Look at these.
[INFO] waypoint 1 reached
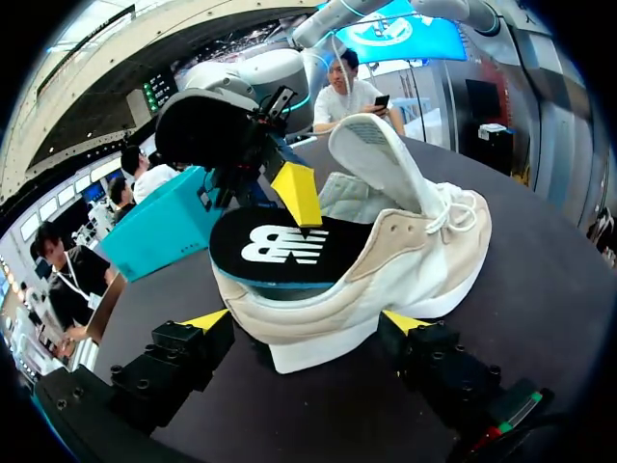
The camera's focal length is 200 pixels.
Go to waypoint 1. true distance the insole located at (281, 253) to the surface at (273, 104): 11.9 cm.
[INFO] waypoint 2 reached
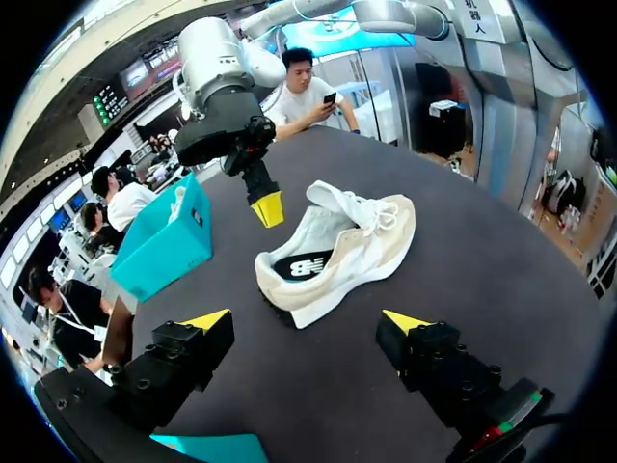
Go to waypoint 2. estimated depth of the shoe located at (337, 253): 23.5 cm.
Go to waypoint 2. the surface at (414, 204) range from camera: 38.6 cm.
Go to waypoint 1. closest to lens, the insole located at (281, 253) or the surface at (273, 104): The insole located at (281, 253).
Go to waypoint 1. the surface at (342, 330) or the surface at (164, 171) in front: The surface at (342, 330).
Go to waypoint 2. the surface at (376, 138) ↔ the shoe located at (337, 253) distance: 217.6 cm.
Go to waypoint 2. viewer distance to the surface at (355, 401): 18.8 cm.
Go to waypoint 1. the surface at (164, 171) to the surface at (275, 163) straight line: 141.8 cm.
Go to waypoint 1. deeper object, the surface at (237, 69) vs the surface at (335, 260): The surface at (237, 69).
